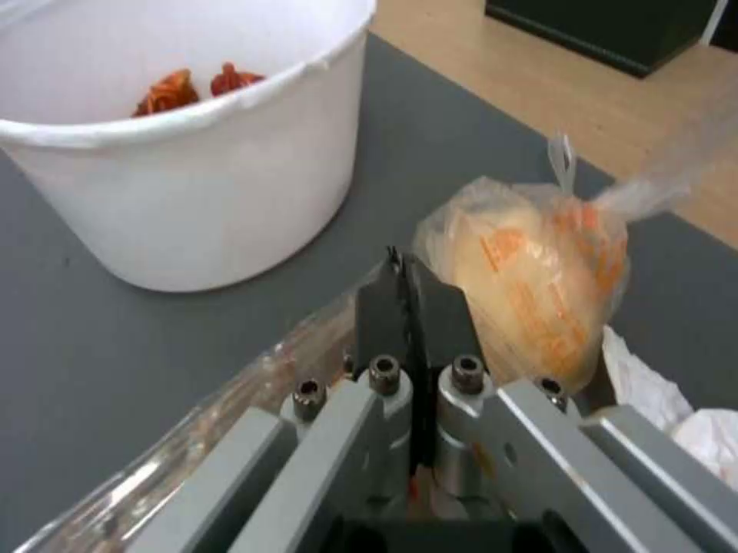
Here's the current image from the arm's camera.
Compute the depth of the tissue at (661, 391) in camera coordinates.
Approximately 15.0 centimetres.

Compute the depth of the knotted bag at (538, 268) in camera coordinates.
Approximately 14.9 centimetres.

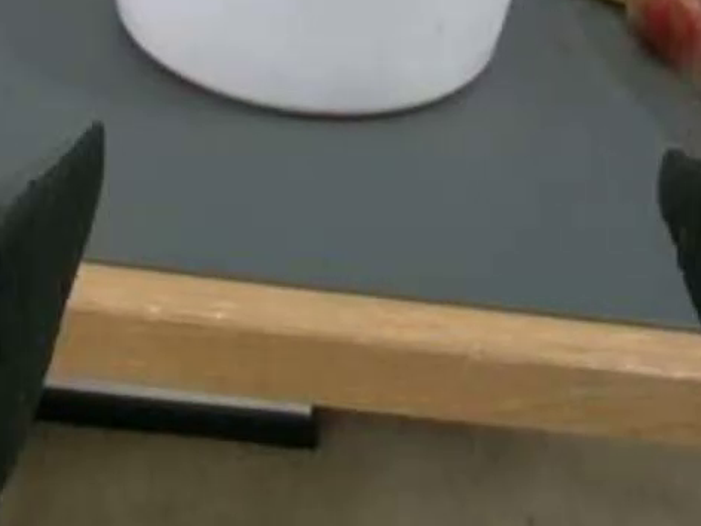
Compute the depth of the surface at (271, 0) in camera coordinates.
Approximately 26.5 centimetres.

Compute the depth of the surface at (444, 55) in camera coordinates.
Approximately 30.4 centimetres.

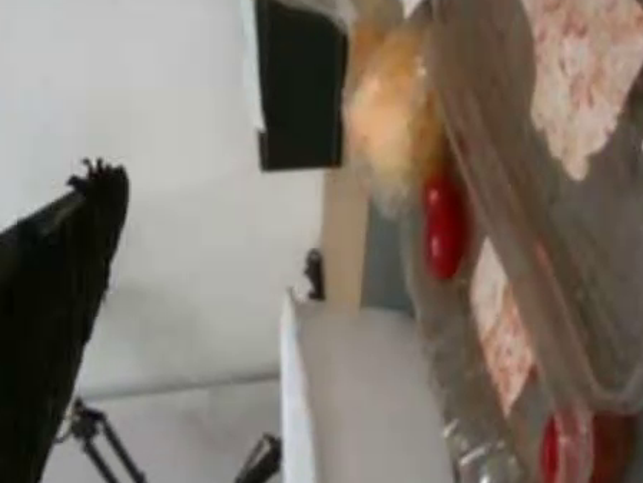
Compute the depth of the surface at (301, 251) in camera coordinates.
Approximately 112.9 centimetres.

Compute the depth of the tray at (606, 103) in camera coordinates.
Approximately 21.5 centimetres.

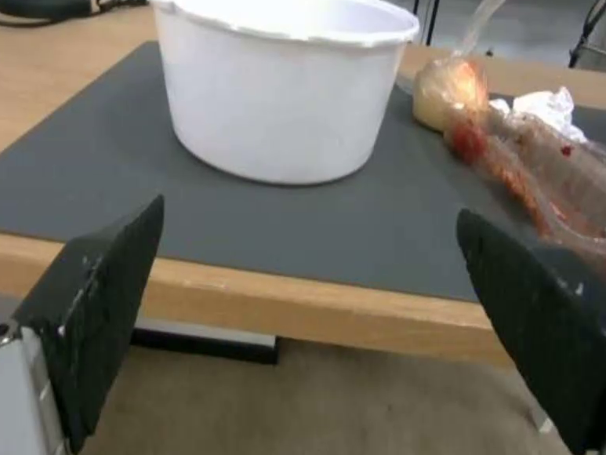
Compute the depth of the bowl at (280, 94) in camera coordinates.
Approximately 25.8 centimetres.

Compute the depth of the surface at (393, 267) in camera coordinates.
Approximately 25.3 centimetres.

